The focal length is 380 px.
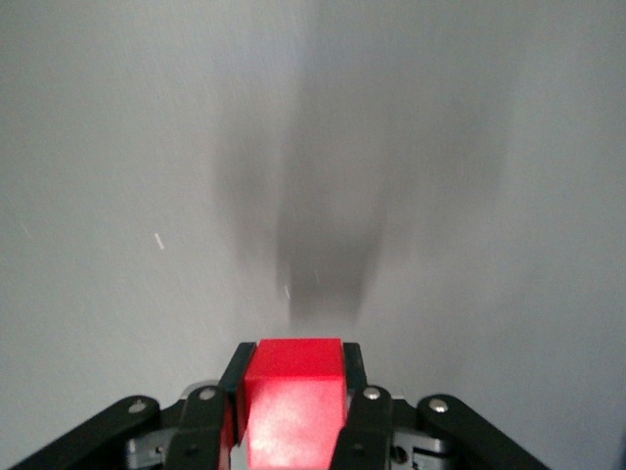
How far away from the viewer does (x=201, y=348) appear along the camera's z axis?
0.648ft

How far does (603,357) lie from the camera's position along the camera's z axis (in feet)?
0.700

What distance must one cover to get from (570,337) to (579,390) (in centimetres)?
3.5

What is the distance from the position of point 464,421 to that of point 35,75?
21.5 centimetres

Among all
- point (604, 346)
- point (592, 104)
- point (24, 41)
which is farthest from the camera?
point (604, 346)

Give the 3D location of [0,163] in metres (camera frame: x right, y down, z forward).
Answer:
(-0.145, -0.034, 0.173)

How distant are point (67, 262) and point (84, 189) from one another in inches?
1.49

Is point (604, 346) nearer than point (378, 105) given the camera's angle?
No

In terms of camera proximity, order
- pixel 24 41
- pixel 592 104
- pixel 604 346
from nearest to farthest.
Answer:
pixel 24 41
pixel 592 104
pixel 604 346

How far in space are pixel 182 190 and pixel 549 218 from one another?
0.187 meters

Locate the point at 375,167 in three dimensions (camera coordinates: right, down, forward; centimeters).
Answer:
(2.9, -3.3, 18.5)

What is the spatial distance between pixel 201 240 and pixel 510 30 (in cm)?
17.8

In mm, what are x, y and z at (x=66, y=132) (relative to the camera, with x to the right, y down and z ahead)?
(-115, -48, 172)

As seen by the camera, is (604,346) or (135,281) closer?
(135,281)

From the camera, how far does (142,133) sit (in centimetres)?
17.5

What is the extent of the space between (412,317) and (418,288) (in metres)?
0.017

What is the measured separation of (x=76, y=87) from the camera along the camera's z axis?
169 millimetres

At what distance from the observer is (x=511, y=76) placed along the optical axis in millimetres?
181

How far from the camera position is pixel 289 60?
0.173 m

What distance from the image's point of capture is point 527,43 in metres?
0.178

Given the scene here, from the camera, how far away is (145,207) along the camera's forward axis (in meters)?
0.181

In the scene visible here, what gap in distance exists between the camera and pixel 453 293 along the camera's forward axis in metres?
0.200

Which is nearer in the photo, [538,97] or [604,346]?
[538,97]
